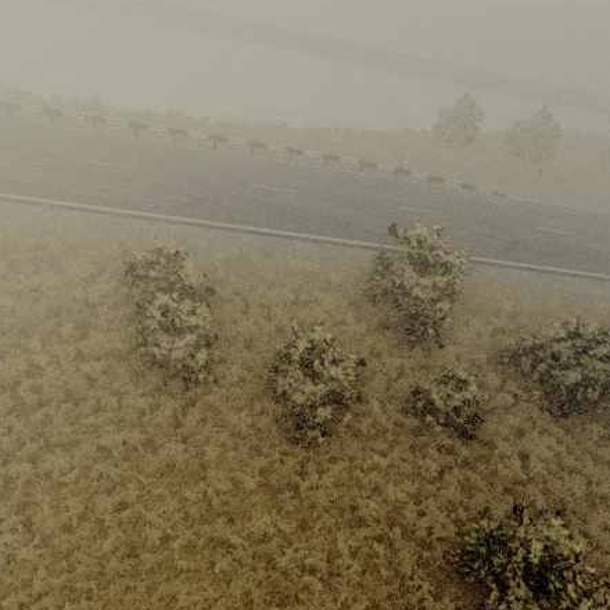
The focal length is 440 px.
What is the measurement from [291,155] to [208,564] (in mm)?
21667

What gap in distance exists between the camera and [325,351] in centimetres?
1172

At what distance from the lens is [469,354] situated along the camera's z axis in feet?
48.9

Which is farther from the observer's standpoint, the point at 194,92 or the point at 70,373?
the point at 194,92

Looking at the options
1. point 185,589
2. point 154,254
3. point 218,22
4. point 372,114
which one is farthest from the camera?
point 218,22

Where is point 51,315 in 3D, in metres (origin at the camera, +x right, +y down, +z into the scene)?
(-7.57, 0.35, 13.60)

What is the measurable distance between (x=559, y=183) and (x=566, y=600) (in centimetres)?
2888

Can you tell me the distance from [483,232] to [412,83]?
30307 millimetres

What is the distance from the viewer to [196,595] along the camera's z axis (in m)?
8.60

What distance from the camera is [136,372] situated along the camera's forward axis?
12762 millimetres

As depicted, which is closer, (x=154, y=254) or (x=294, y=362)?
(x=294, y=362)

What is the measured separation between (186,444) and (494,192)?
22.4 metres

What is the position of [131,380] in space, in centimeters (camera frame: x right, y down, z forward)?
(-479, 212, 1236)

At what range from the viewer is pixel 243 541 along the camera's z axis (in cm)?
939

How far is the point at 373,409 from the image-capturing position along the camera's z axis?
12.4 metres

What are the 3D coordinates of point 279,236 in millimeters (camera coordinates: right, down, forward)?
(-1040, -2842, 18896)

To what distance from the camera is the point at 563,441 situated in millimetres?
12850

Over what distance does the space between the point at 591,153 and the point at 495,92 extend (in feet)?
55.3

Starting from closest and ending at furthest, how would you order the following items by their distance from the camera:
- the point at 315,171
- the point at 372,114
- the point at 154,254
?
the point at 154,254, the point at 315,171, the point at 372,114

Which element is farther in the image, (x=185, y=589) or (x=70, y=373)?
(x=70, y=373)

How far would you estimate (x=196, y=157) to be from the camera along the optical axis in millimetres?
23035
